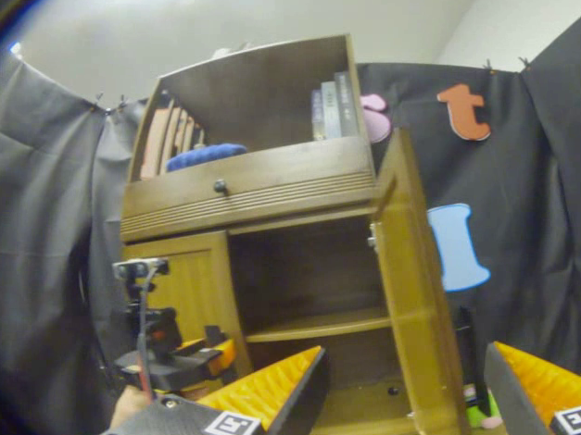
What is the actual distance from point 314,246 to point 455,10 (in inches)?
87.24

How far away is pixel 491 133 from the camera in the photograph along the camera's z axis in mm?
859

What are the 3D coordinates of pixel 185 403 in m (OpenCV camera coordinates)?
(-0.047, 0.073, 0.086)

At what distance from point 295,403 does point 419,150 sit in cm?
95.0

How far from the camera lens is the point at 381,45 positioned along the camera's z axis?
1.945m

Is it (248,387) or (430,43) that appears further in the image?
(430,43)

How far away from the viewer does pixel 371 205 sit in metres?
0.478

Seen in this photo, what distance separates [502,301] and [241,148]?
87.4 cm

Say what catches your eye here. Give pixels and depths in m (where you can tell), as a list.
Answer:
- wooden shoe cabinet [254, 182]: 0.544 m
- blue cloth [207, 156]: 0.608 m
- small plush toy [481, 416]

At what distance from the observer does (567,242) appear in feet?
2.245

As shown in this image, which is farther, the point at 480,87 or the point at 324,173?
the point at 480,87

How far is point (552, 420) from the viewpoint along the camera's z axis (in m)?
0.044

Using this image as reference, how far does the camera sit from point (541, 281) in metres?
0.688

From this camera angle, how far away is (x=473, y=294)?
72.8 cm

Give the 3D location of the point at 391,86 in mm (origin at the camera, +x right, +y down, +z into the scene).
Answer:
(333, -560, 965)

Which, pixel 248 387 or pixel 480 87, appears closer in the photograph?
pixel 248 387

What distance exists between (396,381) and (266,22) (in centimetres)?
240.2

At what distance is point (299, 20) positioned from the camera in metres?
1.725
